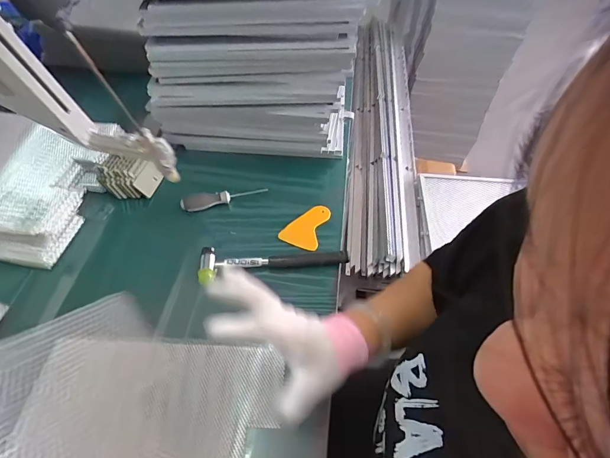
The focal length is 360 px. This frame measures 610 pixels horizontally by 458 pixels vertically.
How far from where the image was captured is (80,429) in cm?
29.1

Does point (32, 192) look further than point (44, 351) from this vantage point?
Yes

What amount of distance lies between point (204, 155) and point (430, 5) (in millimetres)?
1133

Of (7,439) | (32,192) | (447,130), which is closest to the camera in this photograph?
(7,439)

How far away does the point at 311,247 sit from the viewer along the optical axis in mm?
626

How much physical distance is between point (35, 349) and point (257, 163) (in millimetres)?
528

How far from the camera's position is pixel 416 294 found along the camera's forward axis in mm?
444

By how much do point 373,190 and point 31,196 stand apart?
2.488 ft

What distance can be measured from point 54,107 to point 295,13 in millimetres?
420

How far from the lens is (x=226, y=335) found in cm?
32.8

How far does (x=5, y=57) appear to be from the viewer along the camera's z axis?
21.8 centimetres

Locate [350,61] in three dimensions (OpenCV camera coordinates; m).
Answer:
(0.073, -0.272, 0.588)

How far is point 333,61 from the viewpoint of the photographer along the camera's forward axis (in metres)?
0.585

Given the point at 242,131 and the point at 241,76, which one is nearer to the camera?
the point at 241,76

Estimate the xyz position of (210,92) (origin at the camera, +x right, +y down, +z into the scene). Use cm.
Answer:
(-16.5, -23.9, 63.5)

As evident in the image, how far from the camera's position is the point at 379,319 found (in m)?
0.426

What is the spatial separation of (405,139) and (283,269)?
0.636 meters

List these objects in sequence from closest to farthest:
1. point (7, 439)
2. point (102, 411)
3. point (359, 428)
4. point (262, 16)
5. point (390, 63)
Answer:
point (7, 439)
point (102, 411)
point (262, 16)
point (359, 428)
point (390, 63)

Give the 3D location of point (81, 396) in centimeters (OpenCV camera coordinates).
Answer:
(-18.7, 14.0, 30.4)

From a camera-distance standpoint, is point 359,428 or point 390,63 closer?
point 359,428

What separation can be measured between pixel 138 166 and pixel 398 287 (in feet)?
1.768

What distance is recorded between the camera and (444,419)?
0.988 ft

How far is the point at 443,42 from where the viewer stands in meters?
1.293
